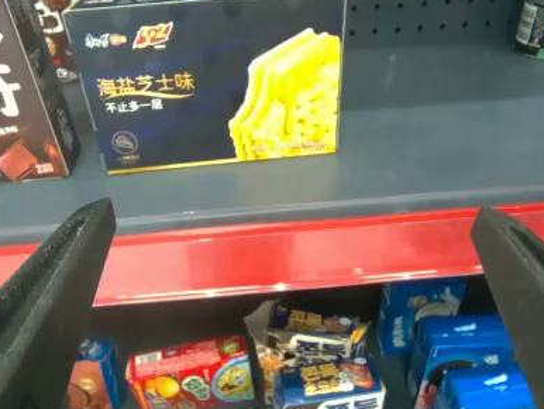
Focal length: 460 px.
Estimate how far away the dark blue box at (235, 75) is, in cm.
26.7
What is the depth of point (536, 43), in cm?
44.5
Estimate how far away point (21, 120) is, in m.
0.278
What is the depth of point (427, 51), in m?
0.481
